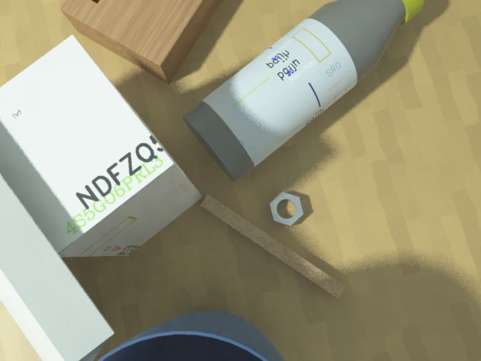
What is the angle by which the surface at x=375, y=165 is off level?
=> 0°
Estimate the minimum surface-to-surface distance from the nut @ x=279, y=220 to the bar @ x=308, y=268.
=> 9 mm
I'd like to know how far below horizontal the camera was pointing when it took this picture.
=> 81°
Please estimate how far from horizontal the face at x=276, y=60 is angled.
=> 25°
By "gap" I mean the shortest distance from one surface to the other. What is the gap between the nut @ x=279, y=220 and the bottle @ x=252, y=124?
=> 24 mm
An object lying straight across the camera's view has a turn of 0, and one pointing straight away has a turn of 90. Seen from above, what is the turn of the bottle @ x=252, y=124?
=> 39°
